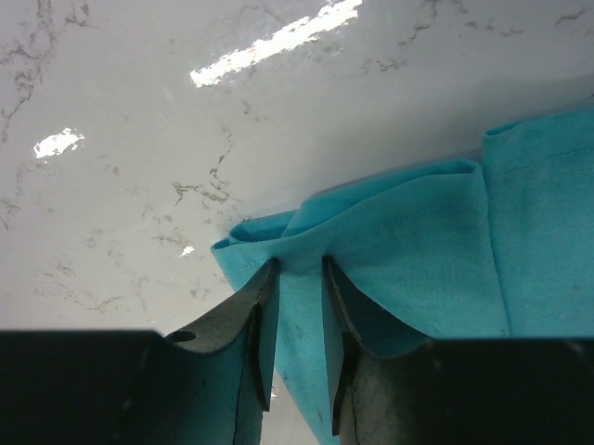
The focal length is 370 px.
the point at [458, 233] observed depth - 12.9 centimeters.
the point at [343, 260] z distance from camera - 14.6 centimeters.
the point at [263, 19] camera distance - 11.5 centimeters.
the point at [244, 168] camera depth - 14.0 centimeters.
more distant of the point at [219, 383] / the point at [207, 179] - The point at [207, 179].
